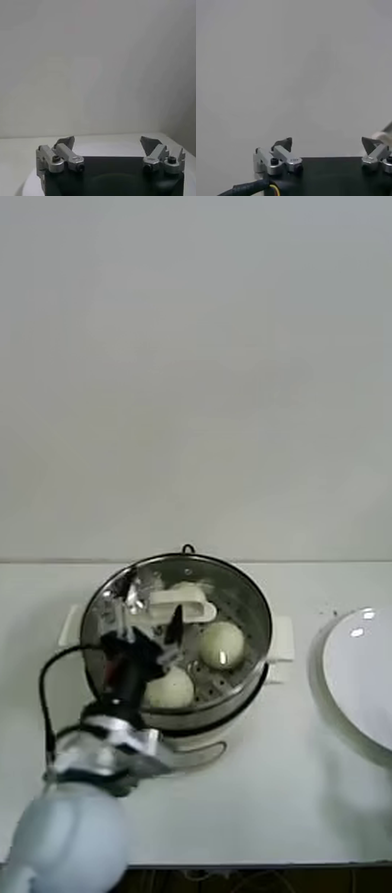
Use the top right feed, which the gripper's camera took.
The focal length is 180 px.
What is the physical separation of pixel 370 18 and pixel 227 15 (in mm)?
483

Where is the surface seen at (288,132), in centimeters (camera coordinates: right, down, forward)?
(-1.5, 11.4, 58.7)

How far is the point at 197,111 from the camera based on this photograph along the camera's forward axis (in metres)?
0.610

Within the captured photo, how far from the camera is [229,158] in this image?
1.962 ft

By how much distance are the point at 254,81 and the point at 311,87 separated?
0.627ft

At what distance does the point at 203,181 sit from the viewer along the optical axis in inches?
23.64

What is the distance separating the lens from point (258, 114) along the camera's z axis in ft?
1.962

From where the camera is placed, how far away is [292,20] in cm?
59.7

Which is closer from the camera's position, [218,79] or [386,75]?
[386,75]

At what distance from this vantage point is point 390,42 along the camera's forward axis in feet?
1.877

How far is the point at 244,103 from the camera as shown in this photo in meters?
0.602

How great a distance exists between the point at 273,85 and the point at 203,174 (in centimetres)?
36.5

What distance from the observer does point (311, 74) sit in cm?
58.9

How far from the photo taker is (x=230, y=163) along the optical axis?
0.597 metres

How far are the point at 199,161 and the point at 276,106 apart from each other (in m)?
0.302

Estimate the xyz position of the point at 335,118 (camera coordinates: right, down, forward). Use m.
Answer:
(0.140, 0.069, 0.576)

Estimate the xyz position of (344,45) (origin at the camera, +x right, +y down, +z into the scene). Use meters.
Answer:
(0.173, -0.180, 0.583)

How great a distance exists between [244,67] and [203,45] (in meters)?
0.148

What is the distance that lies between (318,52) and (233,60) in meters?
0.281
